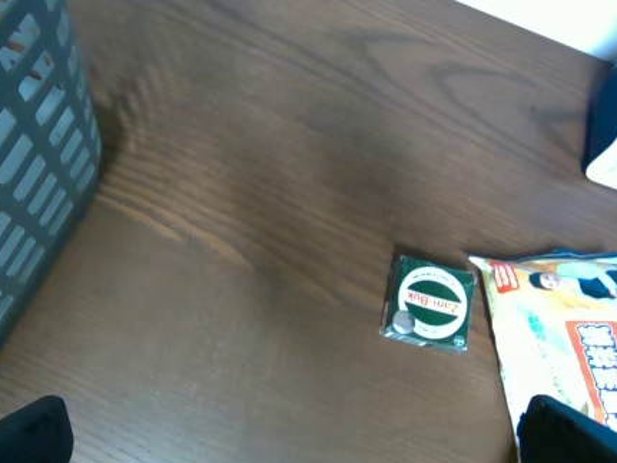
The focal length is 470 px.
What's the range from the camera to the green packet?
Roughly 35.9 centimeters
How wide is the green packet where the fingers would close on it?
Roughly 6.5 centimeters
